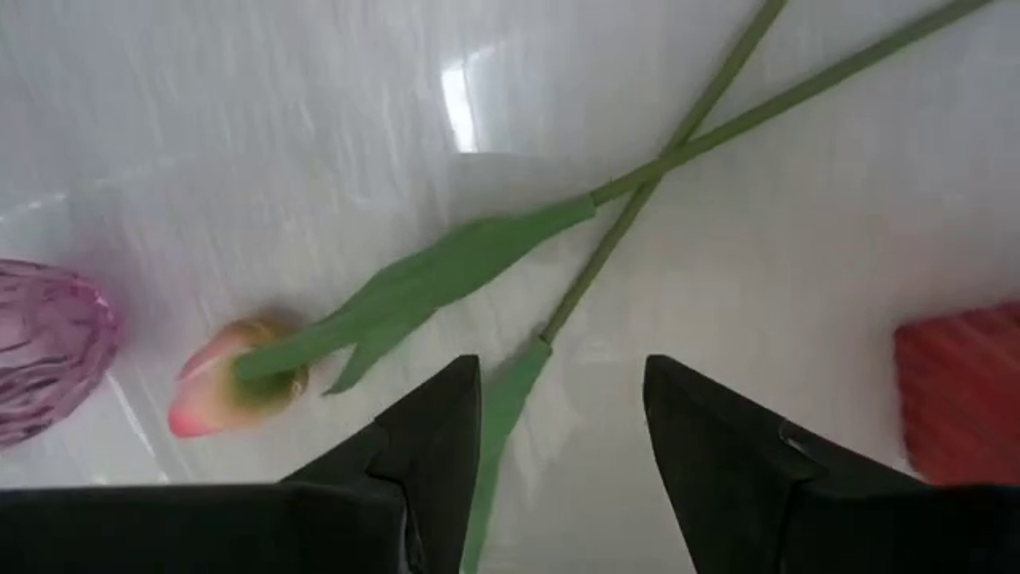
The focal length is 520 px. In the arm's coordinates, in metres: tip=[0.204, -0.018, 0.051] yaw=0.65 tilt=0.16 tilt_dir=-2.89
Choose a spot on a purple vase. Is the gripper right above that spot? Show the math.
Purple vase: at (58, 319)
Spot straight below the gripper: (573, 306)
Gap right in the picture ~ -0.158 m
Gap up in the picture ~ -0.003 m
Picture right, in the arm's axes = (cos(yaw), sin(yaw)) = (cos(0.65), sin(0.65)) = (0.796, 0.605)
Picture up, in the arm's axes = (-sin(yaw), cos(yaw)) = (-0.605, 0.796)
Move = gap right * picture right + gap up * picture up = -0.158 * (0.796, 0.605) + (-0.003) * (-0.605, 0.796) = (-0.124, -0.098) m
New position = tip + move = (0.204, -0.018) + (-0.124, -0.098) = (0.080, -0.116) m
Distance to move = sqrt((-0.124)**2 + (-0.098)**2) = 0.158 m
Lined up (within 0.02 m)? 0.158 >= 0.02, so no
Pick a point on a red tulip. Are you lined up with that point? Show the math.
Red tulip: at (220, 404)
Spot straight below the gripper: (573, 306)
Gap right in the picture ~ -0.098 m
Gap up in the picture ~ -0.022 m
Picture right, in the arm's axes = (cos(yaw), sin(yaw)) = (cos(0.65), sin(0.65)) = (0.796, 0.605)
Picture up, in the arm's axes = (-sin(yaw), cos(yaw)) = (-0.605, 0.796)
Move = gap right * picture right + gap up * picture up = -0.098 * (0.796, 0.605) + (-0.022) * (-0.605, 0.796) = (-0.065, -0.077) m
New position = tip + move = (0.204, -0.018) + (-0.065, -0.077) = (0.139, -0.095) m
Distance to move = sqrt((-0.065)**2 + (-0.077)**2) = 0.101 m
Lined up (within 0.02 m)? 0.101 >= 0.02, so no
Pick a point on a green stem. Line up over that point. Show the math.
Green stem: at (646, 188)
Spot straight below the gripper: (573, 306)
Gap right in the picture ~ 0.020 m
Gap up in the picture ~ 0.036 m
Picture right, in the arm's axes = (cos(yaw), sin(yaw)) = (cos(0.65), sin(0.65)) = (0.796, 0.605)
Picture up, in the arm's axes = (-sin(yaw), cos(yaw)) = (-0.605, 0.796)
Move = gap right * picture right + gap up * picture up = 0.020 * (0.796, 0.605) + 0.036 * (-0.605, 0.796) = (-0.006, 0.041) m
New position = tip + move = (0.204, -0.018) + (-0.006, 0.041) = (0.198, 0.023) m
Distance to move = sqrt((-0.006)**2 + 0.041**2) = 0.041 m
Lined up already (within 0.02 m)? 0.041 >= 0.02, so no
